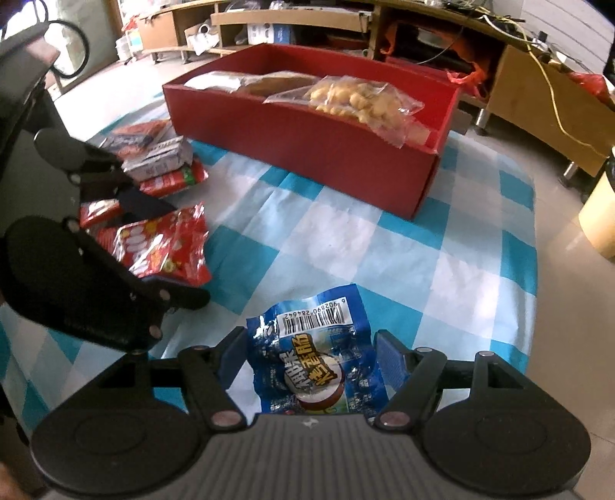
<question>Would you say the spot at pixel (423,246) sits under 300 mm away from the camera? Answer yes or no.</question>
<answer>Yes.</answer>
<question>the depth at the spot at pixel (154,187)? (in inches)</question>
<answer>8.5 in.</answer>
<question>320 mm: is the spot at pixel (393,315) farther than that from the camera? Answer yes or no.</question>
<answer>No.</answer>
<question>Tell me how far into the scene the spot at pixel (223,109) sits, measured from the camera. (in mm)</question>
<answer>222 mm.</answer>
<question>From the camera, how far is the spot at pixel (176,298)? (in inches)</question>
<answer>5.9 in.</answer>
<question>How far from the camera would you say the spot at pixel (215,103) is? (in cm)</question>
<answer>22.0 cm.</answer>
